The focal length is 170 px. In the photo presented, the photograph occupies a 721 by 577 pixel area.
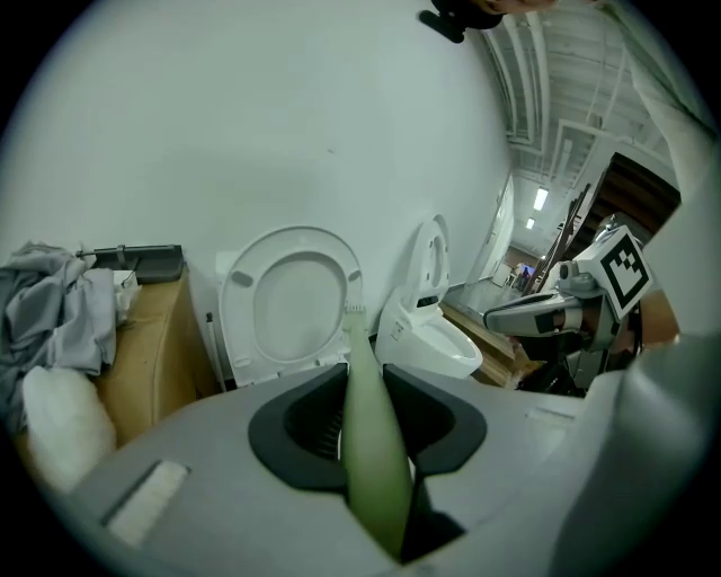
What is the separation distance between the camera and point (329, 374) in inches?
3.73

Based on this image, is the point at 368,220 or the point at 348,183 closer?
the point at 348,183

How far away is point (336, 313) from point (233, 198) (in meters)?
0.423

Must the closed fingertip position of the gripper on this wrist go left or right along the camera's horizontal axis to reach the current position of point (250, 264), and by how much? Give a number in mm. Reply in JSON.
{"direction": "left", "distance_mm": 210}

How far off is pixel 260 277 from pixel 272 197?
0.279 meters

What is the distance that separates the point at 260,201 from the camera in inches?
16.10

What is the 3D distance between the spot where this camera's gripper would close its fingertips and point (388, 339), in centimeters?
94.1

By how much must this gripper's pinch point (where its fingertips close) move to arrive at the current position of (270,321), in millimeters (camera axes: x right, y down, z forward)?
(-213, 28, 241)

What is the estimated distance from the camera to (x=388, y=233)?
797mm

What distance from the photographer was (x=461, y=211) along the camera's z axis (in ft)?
3.947

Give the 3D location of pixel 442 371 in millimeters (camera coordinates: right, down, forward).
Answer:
(419, 454, 797)

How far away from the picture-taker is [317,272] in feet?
1.277

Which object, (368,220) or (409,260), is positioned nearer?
(368,220)

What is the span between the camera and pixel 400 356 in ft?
3.100

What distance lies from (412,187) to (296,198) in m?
0.567

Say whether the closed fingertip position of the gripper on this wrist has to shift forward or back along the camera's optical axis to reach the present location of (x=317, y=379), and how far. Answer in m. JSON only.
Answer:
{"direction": "back", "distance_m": 0.021}

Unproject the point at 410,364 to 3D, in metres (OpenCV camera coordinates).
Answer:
(0.274, 0.453, 0.905)

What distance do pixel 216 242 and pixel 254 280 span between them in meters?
0.246

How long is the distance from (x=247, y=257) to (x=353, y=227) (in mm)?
458

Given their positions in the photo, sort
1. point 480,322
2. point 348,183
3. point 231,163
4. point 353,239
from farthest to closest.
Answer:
point 480,322 → point 353,239 → point 348,183 → point 231,163

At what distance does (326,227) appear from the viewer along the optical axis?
58.1 cm

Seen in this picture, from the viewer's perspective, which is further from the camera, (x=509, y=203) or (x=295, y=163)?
(x=509, y=203)

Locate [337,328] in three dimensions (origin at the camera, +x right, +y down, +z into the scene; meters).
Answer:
(-0.073, 0.126, 0.484)

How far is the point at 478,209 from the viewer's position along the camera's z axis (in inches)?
56.12

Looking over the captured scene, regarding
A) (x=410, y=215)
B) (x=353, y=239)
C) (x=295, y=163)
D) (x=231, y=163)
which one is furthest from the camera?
(x=410, y=215)

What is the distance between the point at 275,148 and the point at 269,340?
0.501 m

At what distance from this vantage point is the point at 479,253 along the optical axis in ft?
7.088
